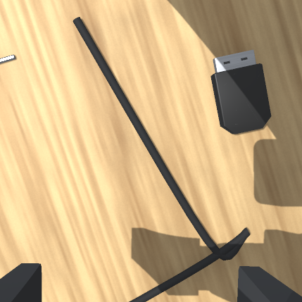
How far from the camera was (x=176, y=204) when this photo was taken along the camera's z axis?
0.765ft

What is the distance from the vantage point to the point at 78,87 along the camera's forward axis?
224mm

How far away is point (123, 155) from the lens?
9.01 inches

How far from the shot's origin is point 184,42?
0.739 ft

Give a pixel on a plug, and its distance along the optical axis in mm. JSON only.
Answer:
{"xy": [240, 92], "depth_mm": 219}

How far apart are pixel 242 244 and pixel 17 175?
14.8cm

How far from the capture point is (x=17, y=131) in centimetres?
22.4

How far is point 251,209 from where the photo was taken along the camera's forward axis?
9.30 inches

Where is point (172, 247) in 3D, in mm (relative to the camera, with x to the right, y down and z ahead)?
(14, 62, 235)

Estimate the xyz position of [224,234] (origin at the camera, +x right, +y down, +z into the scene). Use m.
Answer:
(0.047, 0.054, 0.237)

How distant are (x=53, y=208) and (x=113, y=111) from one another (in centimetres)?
7.2

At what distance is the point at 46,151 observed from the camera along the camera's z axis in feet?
0.742

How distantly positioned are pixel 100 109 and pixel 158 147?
4.3 centimetres

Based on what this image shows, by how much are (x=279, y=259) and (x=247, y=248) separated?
0.072 ft

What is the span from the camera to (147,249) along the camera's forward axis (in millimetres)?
235
